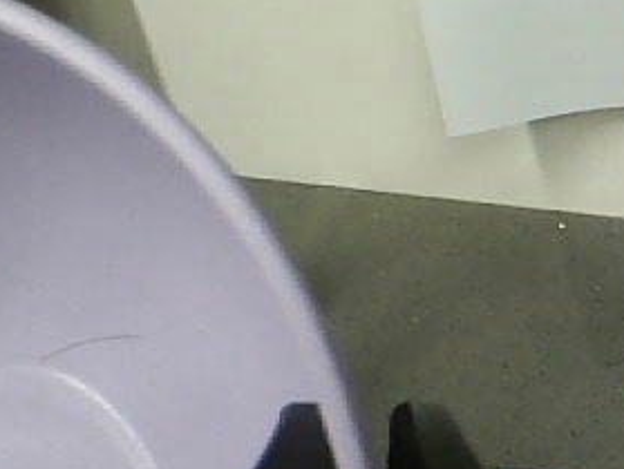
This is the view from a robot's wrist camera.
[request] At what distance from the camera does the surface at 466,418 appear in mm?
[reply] 726
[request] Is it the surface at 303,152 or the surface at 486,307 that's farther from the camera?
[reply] surface at 303,152
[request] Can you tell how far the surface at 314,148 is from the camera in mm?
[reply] 1051
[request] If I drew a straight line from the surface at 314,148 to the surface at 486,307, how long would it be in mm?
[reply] 293
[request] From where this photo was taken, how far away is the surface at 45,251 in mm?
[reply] 159
